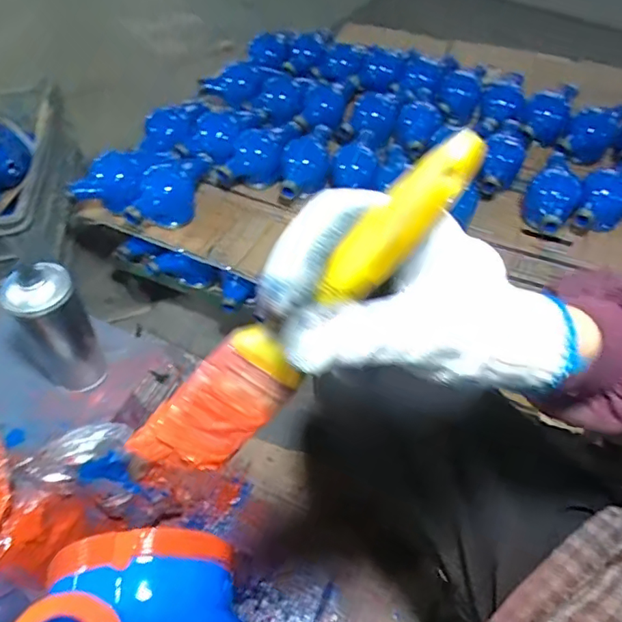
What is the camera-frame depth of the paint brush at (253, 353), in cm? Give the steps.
Opposite edges: (477, 134), (161, 463)
True size parallel to the image plane ≈ 17.5 cm
Apparent size = √((477 - 161)² + (463 - 134)²) = 456 px
Focal length ≈ 520 px
Depth = focal length · true size / apparent size = 520 · 17.5 / 456 = 20.0 cm
